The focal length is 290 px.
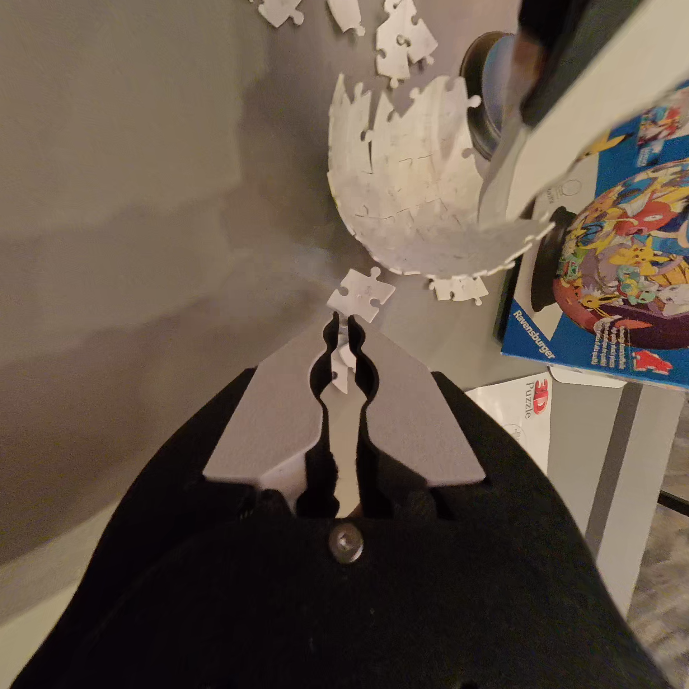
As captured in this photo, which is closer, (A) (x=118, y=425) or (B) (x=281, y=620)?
(B) (x=281, y=620)

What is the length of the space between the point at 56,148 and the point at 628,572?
76.5cm

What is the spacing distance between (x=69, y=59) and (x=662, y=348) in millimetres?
346

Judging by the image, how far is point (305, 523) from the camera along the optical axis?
53mm

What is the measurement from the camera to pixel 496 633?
41mm

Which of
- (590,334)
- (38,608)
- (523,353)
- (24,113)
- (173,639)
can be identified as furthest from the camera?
(523,353)

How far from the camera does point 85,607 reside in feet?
0.148

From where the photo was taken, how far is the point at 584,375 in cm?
31.9

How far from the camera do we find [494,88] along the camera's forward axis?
0.209m

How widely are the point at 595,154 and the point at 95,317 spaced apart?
1.118 ft

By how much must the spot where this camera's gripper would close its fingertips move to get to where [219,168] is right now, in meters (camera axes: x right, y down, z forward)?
(-0.069, -0.082, 0.005)

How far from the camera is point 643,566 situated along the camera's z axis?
2107mm

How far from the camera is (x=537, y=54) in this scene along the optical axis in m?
0.096

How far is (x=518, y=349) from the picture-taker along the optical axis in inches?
9.27

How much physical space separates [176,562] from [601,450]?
474 millimetres

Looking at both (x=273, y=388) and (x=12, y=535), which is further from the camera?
(x=12, y=535)

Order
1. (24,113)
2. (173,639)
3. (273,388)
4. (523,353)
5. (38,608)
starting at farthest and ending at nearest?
(523,353)
(38,608)
(24,113)
(273,388)
(173,639)

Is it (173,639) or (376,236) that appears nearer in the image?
(173,639)

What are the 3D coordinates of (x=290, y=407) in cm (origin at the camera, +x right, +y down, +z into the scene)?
(-1.5, 1.8, 8.1)

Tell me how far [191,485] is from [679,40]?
159 mm

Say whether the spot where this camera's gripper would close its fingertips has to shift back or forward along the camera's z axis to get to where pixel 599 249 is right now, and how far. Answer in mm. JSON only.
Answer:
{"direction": "forward", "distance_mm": 52}

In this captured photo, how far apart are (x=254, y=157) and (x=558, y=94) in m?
0.143

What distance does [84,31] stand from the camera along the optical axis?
5.11 inches

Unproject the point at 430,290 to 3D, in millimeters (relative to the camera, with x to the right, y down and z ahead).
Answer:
(67, -42, 225)

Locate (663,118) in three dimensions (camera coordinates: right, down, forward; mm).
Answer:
(207, -147, 188)

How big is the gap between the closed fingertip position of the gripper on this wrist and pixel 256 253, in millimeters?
69

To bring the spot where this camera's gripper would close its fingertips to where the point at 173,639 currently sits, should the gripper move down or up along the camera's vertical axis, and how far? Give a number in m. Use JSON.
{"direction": "down", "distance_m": 0.055}
